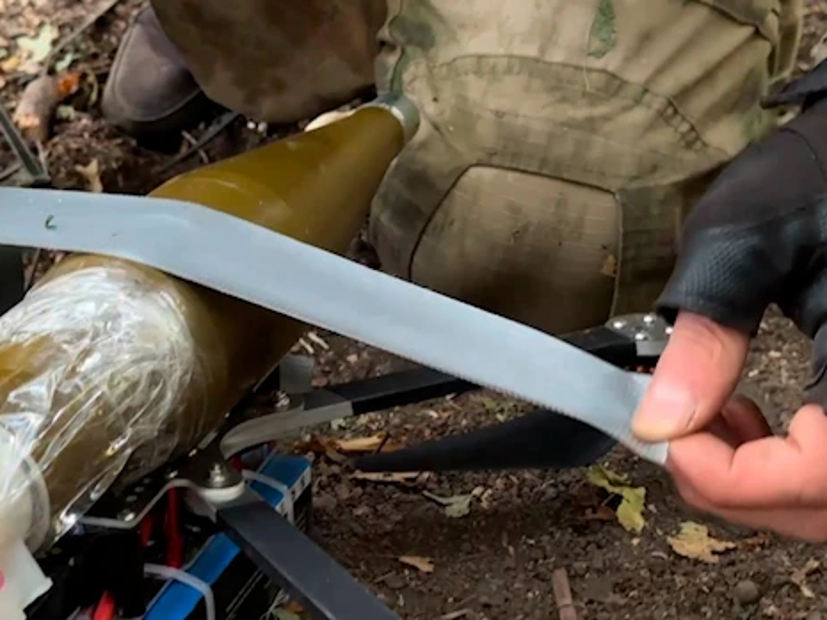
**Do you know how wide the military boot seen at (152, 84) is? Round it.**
The military boot seen at (152, 84): about 0.1 meters.

